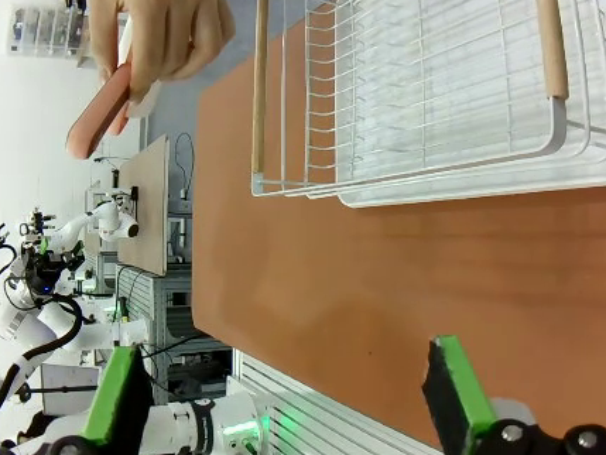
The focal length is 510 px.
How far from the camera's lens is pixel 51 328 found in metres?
1.199

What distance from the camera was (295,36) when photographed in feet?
2.825

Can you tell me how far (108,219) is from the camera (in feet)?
7.341

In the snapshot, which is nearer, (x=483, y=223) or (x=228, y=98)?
(x=483, y=223)

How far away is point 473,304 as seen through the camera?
49.9 centimetres

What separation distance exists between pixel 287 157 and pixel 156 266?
146.3 centimetres

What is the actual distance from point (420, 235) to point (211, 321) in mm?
701

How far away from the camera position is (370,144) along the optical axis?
65.7 centimetres

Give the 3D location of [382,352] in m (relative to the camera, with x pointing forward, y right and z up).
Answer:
(0.622, 0.099, -0.156)

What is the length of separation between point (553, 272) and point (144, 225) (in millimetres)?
2155

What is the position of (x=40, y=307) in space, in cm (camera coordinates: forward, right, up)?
(115.0, -65.4, -19.9)

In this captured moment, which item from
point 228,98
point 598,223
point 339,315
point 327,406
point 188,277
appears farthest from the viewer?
point 188,277

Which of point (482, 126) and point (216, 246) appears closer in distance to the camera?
point (482, 126)

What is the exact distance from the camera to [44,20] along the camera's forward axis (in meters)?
4.778

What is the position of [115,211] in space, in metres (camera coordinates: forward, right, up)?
(2.250, -0.865, 0.076)

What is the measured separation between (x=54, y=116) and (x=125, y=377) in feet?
18.590

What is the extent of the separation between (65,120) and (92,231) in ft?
10.929

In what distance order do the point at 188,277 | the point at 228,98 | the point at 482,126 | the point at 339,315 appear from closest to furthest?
the point at 482,126
the point at 339,315
the point at 228,98
the point at 188,277

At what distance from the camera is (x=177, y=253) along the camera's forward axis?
213.5 cm

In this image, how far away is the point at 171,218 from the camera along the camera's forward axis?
2099 millimetres

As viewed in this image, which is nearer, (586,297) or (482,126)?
(586,297)

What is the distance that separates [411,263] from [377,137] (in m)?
0.170

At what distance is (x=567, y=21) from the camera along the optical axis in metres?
0.396
